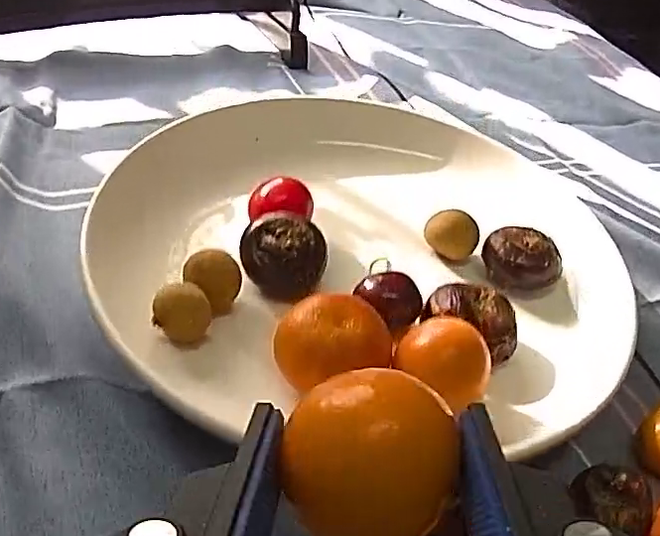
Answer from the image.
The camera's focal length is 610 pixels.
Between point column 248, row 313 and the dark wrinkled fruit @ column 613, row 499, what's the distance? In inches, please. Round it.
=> 7 inches.
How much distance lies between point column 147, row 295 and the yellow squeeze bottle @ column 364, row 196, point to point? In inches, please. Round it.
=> Can't see any yellow squeeze bottle.
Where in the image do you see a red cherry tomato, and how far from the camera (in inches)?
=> column 281, row 199, 11 inches
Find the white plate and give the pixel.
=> column 603, row 335
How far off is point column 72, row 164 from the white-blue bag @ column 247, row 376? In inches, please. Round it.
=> No white-blue bag visible.
